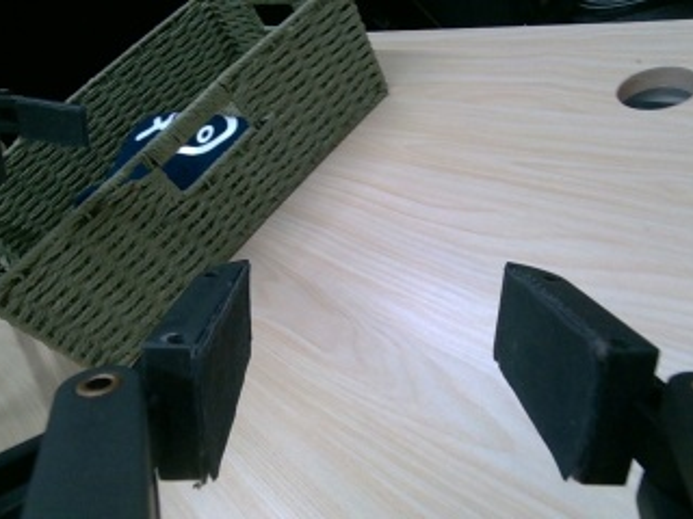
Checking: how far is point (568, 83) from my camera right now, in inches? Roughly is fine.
15 inches
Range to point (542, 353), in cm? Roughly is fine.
9 centimeters
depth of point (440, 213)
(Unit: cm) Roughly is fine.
35 centimeters
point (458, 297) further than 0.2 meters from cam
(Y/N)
Y
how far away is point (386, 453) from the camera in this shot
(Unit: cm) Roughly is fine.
26 centimeters
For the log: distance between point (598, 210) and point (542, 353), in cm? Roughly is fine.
25 centimeters
